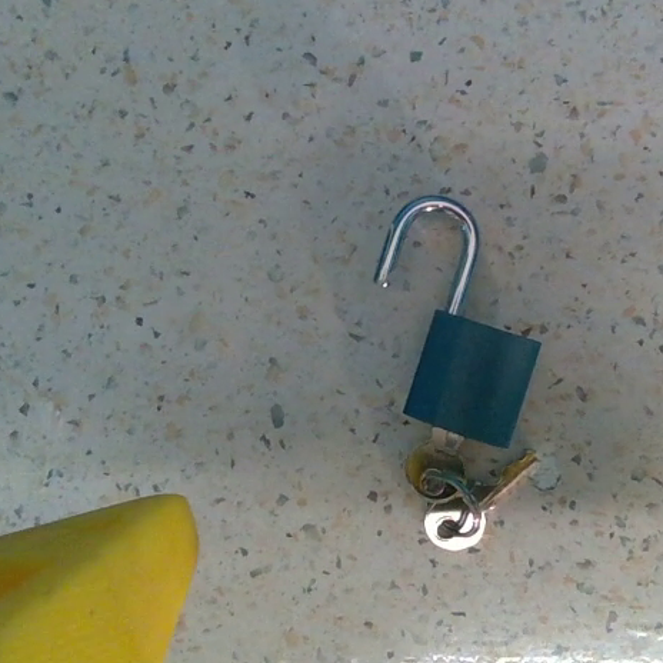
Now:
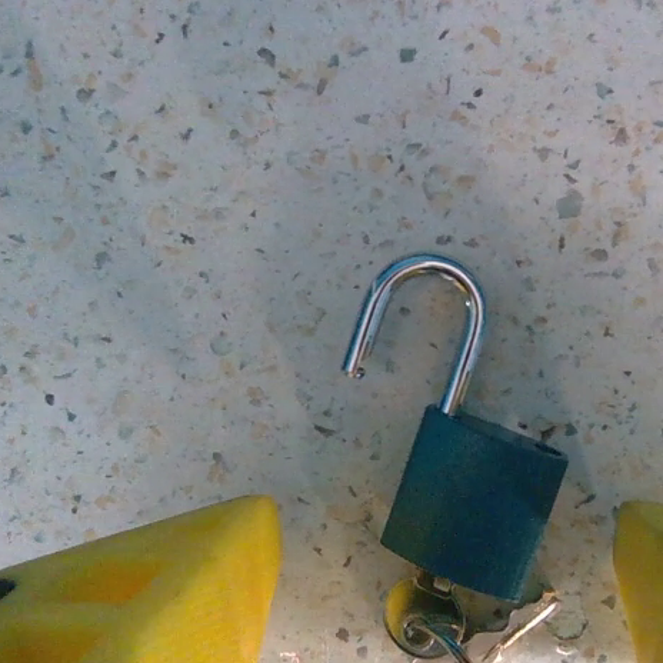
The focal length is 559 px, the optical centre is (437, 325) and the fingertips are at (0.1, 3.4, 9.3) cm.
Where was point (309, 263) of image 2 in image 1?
[344, 210]
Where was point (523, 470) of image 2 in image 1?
[511, 351]
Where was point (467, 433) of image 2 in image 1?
[468, 325]
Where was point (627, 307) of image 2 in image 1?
[582, 237]
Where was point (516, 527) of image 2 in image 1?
[507, 393]
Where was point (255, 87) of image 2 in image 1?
[301, 81]
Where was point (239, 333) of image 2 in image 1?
[290, 265]
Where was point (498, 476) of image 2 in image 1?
[492, 356]
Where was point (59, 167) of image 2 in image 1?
[149, 143]
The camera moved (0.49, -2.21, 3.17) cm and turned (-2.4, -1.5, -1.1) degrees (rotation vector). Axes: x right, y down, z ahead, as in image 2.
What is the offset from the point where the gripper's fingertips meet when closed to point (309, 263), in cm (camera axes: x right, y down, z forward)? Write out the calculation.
Match in image 1: (344, 210)
Lens distortion: small
With the camera's turn undone = (344, 210) rotated by (2.4, 1.5, 1.1) degrees = (361, 184)
Disparity in y = 184 - 263 = -79 px
Pixels from centre = 184 - 325 = -141 px
Depth = (focal length * move down - pixels from centre * move ahead) / disparity = (559 * (-2.21) - (-141) * 3.17) / (-79) = (-1235.39 - (-446.97)) / (-79) = -788.42 / (-79) = 10.0 cm
Right of the camera = (x - centre x) * depth / focal length = (309 - 437) * 10.0 / 559 = -2.3 cm
Down from the camera = (y - centre y) * depth / focal length = (263 - 325) * 10.0 / 559 = -1.1 cm
Offset = (right, down, depth) - fingertips = (-2.3, -1.1, 10.0) - (0.1, 3.4, 9.3) = (-2.4, -4.5, 0.7) cm
Would closing now pinch that exact spot? no
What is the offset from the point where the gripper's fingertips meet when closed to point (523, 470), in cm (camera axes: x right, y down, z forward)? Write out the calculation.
Match in image 1: (511, 351)
Lens distortion: small
With the camera's turn undone = (511, 351) rotated by (2.4, 1.5, 1.1) degrees = (526, 329)
Disparity in y = 329 - 470 = -141 px
Pixels from centre = 329 - 325 = 4 px
Depth = (focal length * move down - pixels from centre * move ahead) / disparity = (559 * (-2.21) - 4 * 3.17) / (-141) = (-1235.39 - 12.68) / (-141) = -1248.07 / (-141) = 8.9 cm
Right of the camera = (x - centre x) * depth / focal length = (523 - 437) * 8.9 / 559 = 1.4 cm
Down from the camera = (y - centre y) * depth / focal length = (470 - 325) * 8.9 / 559 = 2.3 cm
Offset = (right, down, depth) - fingertips = (1.4, 2.3, 8.9) - (0.1, 3.4, 9.3) = (1.3, -1.1, -0.4) cm
Would closing now pinch that exact spot? maybe
